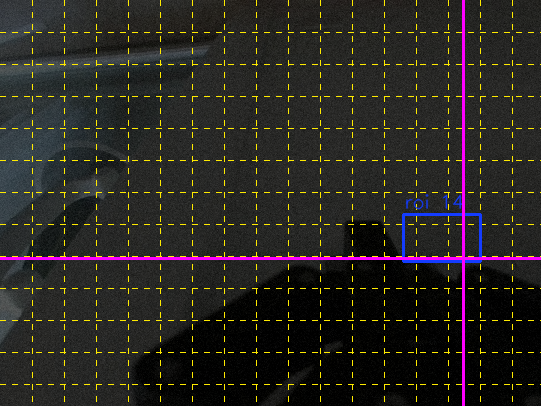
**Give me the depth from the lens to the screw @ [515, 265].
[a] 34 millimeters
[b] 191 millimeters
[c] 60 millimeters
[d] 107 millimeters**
b

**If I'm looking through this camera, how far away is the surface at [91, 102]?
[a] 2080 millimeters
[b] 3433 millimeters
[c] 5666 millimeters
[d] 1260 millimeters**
d

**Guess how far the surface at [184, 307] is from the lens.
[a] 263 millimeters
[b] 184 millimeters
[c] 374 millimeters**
b

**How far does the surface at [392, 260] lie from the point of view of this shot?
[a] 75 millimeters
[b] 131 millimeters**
b

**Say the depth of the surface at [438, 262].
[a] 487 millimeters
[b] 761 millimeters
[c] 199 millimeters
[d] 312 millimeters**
c

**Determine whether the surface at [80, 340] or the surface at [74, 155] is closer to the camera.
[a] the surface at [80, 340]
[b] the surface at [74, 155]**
a

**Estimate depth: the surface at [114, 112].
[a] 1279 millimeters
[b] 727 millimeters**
a

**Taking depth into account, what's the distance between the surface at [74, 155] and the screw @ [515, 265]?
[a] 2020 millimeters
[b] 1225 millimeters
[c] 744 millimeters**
b

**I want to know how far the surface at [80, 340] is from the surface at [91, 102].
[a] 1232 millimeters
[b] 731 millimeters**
a

